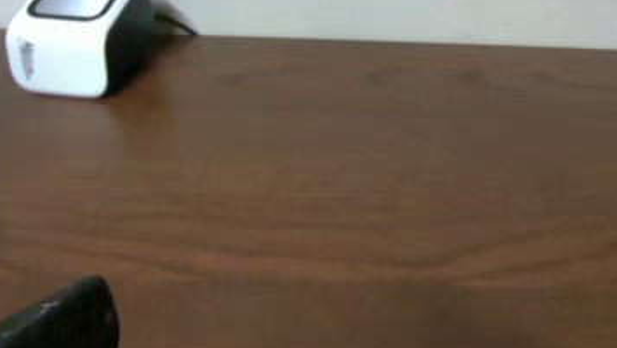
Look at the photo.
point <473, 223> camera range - 34.5 cm
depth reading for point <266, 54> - 55.9 cm
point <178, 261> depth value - 33.8 cm
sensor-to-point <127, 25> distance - 50.6 cm
